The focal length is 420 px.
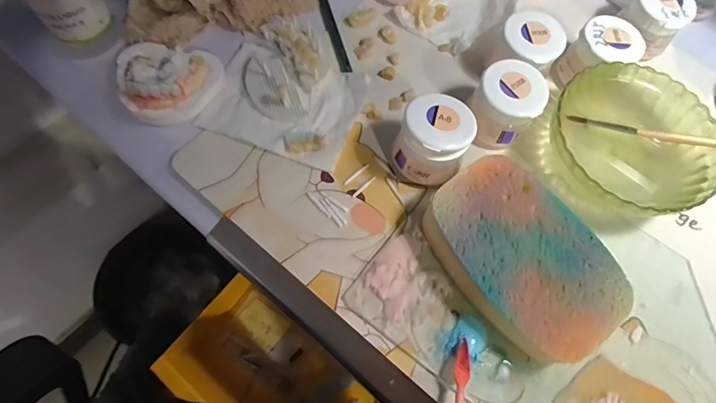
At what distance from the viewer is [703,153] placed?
30.4 cm

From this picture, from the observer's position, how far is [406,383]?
0.28 metres

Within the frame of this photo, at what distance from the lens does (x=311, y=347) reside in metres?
0.46

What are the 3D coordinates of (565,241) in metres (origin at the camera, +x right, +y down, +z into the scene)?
(0.139, 0.027, 0.275)

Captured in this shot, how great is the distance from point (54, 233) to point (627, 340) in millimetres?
858

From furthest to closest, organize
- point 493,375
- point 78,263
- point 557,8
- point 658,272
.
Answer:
point 78,263, point 557,8, point 658,272, point 493,375

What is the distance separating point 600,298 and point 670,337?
7.7 centimetres

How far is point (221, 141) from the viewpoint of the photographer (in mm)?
333

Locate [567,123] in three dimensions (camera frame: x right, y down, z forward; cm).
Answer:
(16.8, -6.3, 32.9)

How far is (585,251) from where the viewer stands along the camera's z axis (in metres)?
0.27

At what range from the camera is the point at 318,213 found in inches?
12.32

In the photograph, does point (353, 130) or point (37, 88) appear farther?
point (37, 88)

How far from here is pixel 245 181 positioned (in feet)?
1.06

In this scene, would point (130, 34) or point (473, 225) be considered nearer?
point (473, 225)

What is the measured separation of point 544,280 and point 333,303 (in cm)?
13.9

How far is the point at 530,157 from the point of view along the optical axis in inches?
13.26

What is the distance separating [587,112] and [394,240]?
7.58 inches

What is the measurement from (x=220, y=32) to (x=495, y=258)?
11.88 inches

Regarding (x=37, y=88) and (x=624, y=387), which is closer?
(x=624, y=387)

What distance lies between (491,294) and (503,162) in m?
0.10

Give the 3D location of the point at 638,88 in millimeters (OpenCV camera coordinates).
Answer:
(228, -92, 330)

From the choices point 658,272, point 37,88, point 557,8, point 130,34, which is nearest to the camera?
point 658,272

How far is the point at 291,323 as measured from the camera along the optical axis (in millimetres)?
470
